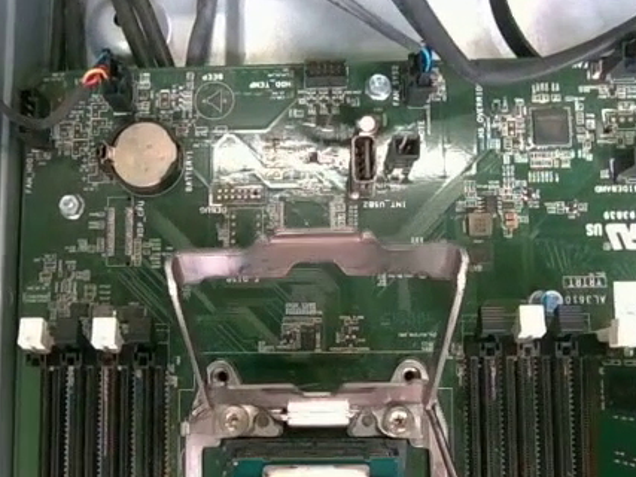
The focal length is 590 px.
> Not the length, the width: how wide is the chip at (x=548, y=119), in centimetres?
About 1.1 cm.
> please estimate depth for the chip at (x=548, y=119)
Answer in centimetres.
The chip at (x=548, y=119) sits about 17.7 cm away.
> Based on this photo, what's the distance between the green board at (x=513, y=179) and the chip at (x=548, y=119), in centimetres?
roughly 2.1 cm
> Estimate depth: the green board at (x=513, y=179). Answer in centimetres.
About 17.6 cm.
